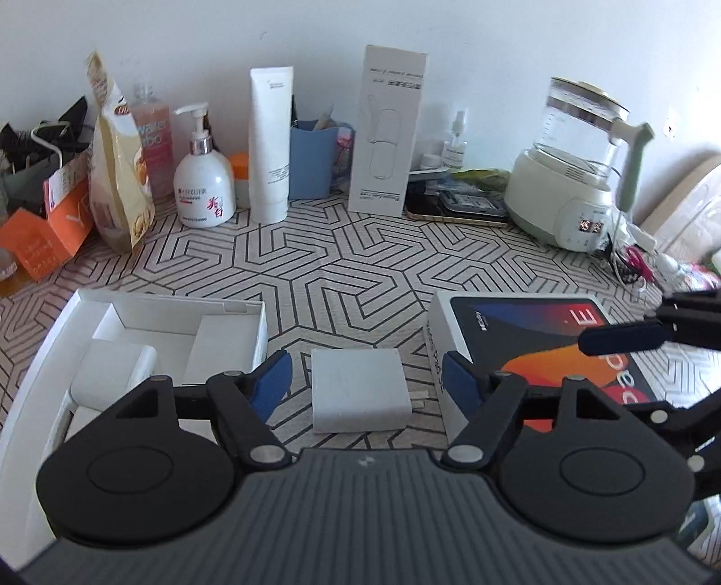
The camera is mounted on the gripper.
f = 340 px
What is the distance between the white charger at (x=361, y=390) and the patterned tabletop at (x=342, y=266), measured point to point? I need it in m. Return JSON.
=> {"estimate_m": 0.17}
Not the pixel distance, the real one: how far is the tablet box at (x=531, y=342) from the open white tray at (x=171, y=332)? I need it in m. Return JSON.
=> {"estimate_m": 0.28}
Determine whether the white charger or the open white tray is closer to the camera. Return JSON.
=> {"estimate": "white charger"}
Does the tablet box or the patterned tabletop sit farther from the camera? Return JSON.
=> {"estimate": "patterned tabletop"}
